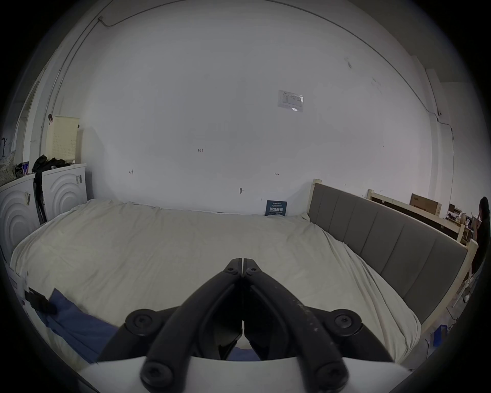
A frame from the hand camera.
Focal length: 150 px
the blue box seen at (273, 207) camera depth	47 in.
